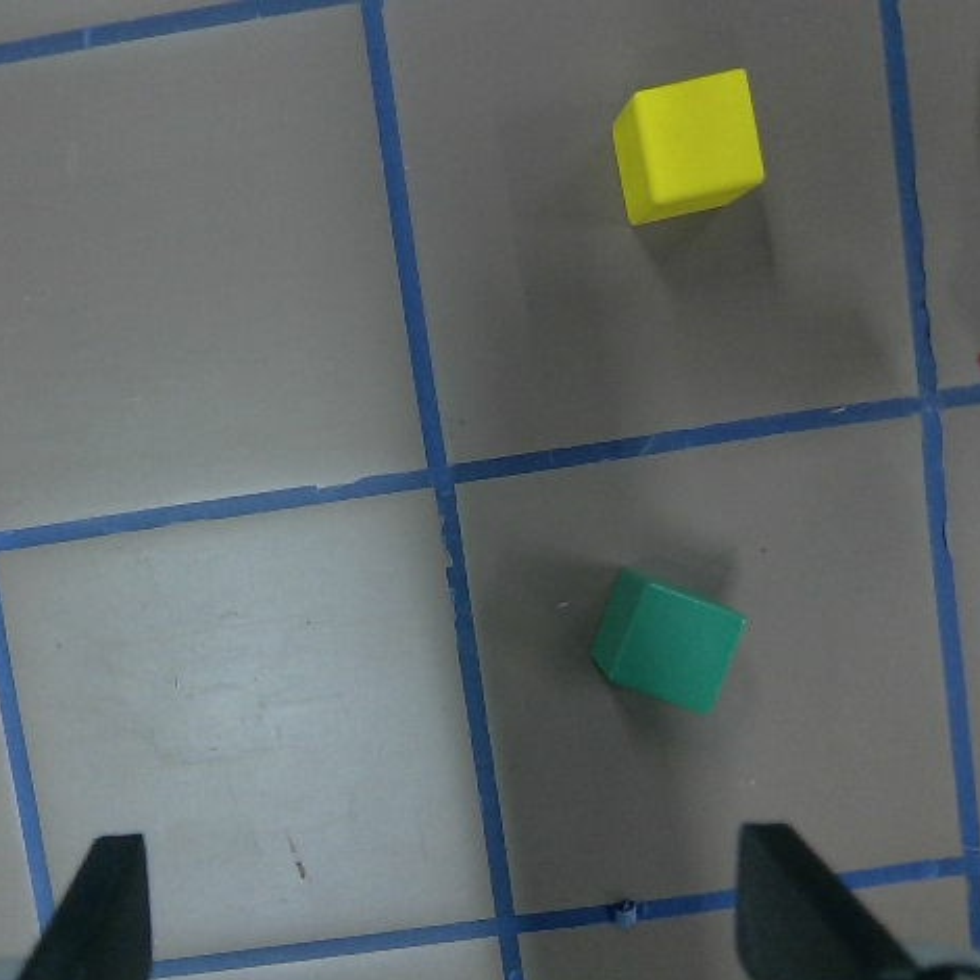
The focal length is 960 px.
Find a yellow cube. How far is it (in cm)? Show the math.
Pixel: (684, 136)
Edges: (618, 162), (756, 131)
Apparent size = √((756 - 618)² + (162 - 131)²) = 141 px
Actual size ≈ 6.1 cm
Depth = focal length · actual size / apparent size = 960 · 6.1 / 141 = 41.5 cm
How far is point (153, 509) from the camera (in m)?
0.492
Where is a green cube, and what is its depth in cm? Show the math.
Pixel: (668, 645)
Edges: (604, 619), (729, 667)
Apparent size = √((729 - 604)² + (667 - 619)²) = 134 px
Actual size ≈ 6.0 cm
Depth = focal length · actual size / apparent size = 960 · 6.0 / 134 = 43.0 cm
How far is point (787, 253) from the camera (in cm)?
46.9
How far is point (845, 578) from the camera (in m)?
0.482
